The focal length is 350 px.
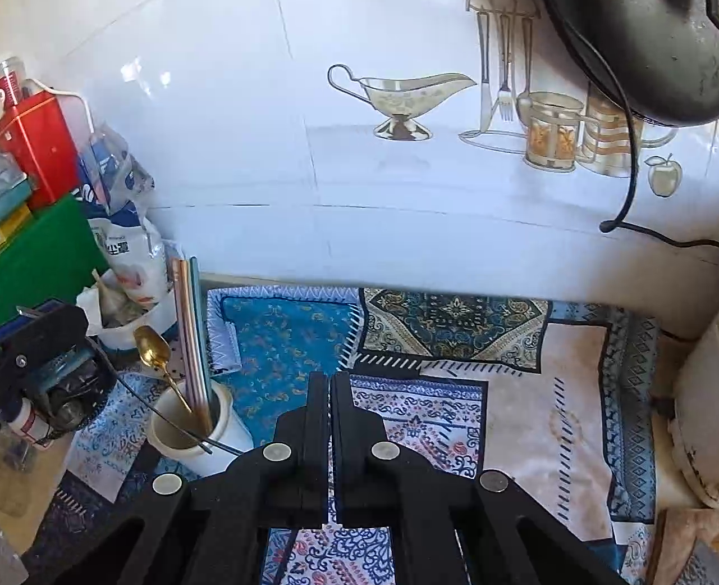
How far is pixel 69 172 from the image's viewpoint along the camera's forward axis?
39.9cm

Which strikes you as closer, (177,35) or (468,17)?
(468,17)

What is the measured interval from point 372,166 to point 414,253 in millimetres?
115

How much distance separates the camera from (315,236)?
16.70 inches

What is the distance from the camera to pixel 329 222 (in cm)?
40.4

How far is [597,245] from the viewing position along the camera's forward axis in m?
0.318

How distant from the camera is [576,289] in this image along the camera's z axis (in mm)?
365

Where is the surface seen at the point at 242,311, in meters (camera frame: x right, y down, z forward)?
(-0.181, 0.030, 0.517)

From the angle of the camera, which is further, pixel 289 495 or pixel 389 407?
pixel 389 407

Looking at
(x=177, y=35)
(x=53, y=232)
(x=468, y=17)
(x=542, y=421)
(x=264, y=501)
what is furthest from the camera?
(x=53, y=232)

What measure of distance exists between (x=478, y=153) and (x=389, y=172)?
9.3 centimetres

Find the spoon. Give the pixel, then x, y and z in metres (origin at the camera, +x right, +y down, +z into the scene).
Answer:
[151,346], at (-0.206, 0.054, 0.297)

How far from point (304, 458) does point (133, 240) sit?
0.402 meters

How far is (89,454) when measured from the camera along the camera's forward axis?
13.27 inches

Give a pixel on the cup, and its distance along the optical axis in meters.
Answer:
(206, 462), 0.285 meters

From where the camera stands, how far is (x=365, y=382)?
16.38 inches

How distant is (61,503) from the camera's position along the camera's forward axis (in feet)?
0.898

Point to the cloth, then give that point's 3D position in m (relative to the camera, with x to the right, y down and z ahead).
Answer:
(529, 409), at (0.203, 0.135, 0.357)

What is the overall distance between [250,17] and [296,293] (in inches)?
13.67

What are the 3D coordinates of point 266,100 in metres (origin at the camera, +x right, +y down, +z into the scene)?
(-0.091, -0.199, 0.311)
